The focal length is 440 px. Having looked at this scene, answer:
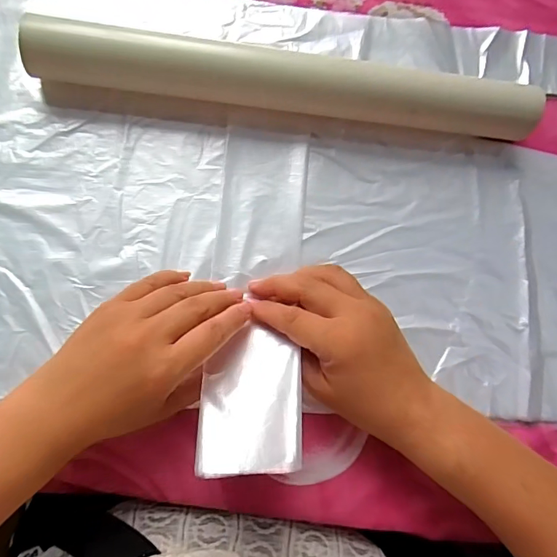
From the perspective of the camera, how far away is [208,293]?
28.1cm

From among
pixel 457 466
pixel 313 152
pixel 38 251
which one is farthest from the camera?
pixel 313 152

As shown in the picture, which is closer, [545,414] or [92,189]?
[92,189]

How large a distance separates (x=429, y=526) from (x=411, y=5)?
39.7 centimetres

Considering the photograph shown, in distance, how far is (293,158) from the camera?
32.5 centimetres

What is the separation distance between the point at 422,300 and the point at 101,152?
25.5 centimetres

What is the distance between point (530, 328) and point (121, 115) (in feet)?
1.100

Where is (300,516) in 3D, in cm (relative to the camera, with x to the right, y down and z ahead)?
(1.4, 16.3, 30.5)

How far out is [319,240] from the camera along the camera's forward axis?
32.4 centimetres

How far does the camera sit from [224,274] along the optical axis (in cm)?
30.6

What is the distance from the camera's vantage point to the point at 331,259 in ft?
1.062

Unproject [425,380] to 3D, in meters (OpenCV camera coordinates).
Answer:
(0.091, 0.064, 0.280)

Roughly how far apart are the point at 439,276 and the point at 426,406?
0.109 metres

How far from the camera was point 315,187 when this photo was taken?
327 mm

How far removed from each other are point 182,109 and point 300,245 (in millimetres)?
131

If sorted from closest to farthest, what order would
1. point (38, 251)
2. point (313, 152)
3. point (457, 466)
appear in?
point (457, 466) → point (38, 251) → point (313, 152)

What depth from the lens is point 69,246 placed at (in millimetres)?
293

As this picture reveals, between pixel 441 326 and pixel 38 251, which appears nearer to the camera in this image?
pixel 38 251

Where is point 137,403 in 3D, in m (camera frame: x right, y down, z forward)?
(-0.078, 0.069, 0.240)

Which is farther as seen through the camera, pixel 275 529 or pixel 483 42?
pixel 483 42

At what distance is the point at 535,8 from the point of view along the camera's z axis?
373 mm

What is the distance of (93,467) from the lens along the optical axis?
0.290 metres

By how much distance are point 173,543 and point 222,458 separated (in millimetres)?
107
